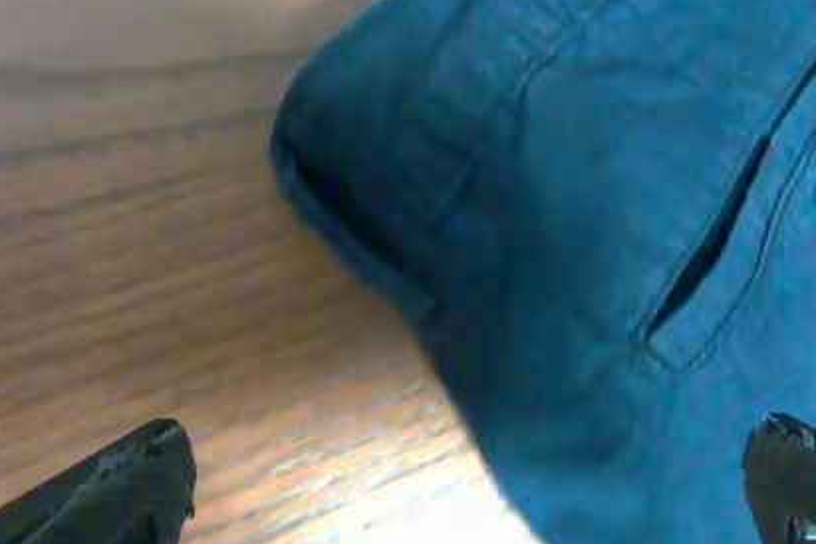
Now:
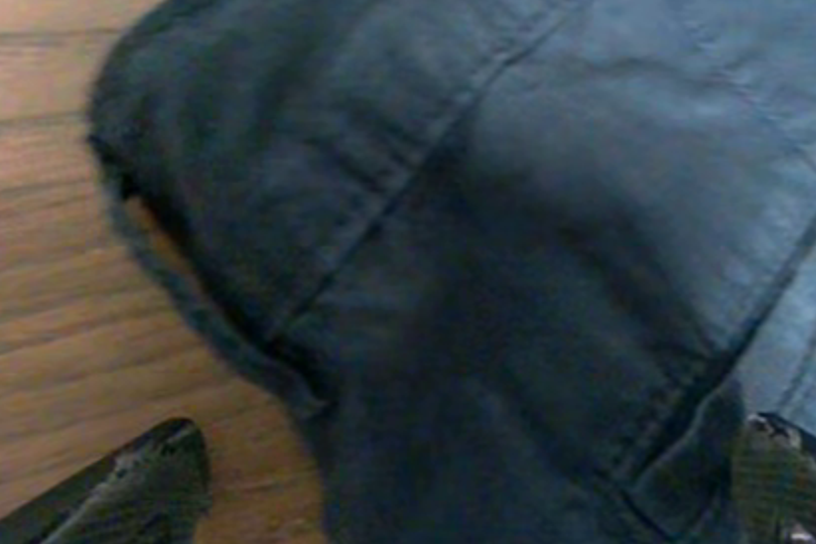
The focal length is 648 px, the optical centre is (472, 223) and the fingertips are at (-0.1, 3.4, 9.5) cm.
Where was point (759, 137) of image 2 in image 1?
[707, 109]
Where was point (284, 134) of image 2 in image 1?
[407, 125]
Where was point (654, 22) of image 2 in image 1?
[631, 34]
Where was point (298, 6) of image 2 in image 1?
[404, 41]
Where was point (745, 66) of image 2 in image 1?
[693, 61]
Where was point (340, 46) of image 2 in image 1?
[433, 65]
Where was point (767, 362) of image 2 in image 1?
[737, 254]
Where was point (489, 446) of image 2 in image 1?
[554, 328]
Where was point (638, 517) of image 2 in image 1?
[656, 361]
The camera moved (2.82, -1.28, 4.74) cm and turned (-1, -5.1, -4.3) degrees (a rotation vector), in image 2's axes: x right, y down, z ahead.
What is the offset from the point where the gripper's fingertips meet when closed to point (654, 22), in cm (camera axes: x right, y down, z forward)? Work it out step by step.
In image 1: (631, 34)
Lens distortion: small
Without the rotation = (631, 34) rotated by (1, 5.1, 4.3) degrees = (709, 31)
Disparity in x = 709 - 654 = 55 px
Pixels from centre = 709 - 472 = 237 px
Depth = (focal length * move right - pixels from centre * move ahead) / disparity = (648 * 2.82 - 237 * 4.74) / 55 = (1827.36 - 1123.38) / 55 = 703.98 / 55 = 12.8 cm
Right of the camera = (x - centre x) * depth / focal length = (654 - 472) * 12.8 / 648 = 3.6 cm
Down from the camera = (y - centre y) * depth / focal length = (22 - 223) * 12.8 / 648 = -4.0 cm
From the fingertips = (right, down, depth) - fingertips = (3.6, -4.0, 12.8) - (-0.1, 3.4, 9.5) = (3.7, -7.4, 3.3) cm
If I closed now, would that point be between the fingertips? no
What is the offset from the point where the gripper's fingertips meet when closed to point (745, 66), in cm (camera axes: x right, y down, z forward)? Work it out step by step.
In image 1: (693, 61)
Lens distortion: small, but the point shifts too little to triangulate reliably
Depth: about 13.2 cm
Right of the camera = (x - centre x) * depth / focal length = (745 - 472) * 13.2 / 648 = 5.6 cm
Down from the camera = (y - centre y) * depth / focal length = (66 - 223) * 13.2 / 648 = -3.2 cm
From the fingertips = (right, down, depth) - fingertips = (5.6, -3.2, 13.2) - (-0.1, 3.4, 9.5) = (5.7, -6.6, 3.7) cm
If I closed now, would that point be between the fingertips? no
